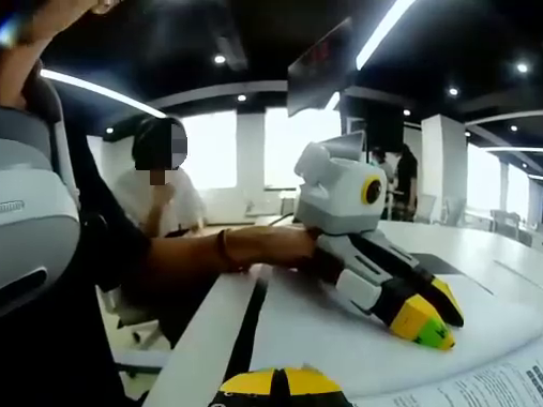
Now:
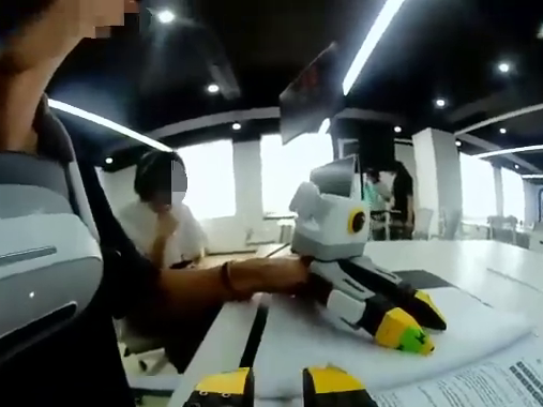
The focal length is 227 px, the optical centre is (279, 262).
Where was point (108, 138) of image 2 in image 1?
[108, 108]
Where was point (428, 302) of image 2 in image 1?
[447, 292]
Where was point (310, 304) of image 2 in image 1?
[314, 282]
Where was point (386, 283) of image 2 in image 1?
[401, 264]
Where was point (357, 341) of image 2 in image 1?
[369, 328]
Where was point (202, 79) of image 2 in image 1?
[209, 50]
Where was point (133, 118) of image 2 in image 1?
[134, 87]
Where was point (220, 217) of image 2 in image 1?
[220, 188]
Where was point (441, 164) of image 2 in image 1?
[449, 152]
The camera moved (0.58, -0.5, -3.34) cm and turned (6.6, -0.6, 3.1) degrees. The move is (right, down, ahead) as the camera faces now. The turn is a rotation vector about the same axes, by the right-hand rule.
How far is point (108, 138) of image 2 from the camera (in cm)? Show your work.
Same point in image 1: (108, 108)
Lens distortion: too large to triangulate
Depth by eye ≈ 306.4 cm
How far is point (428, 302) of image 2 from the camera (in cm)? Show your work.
Same point in image 1: (447, 292)
Lens distortion: too large to triangulate
Depth by eye ≈ 19.1 cm
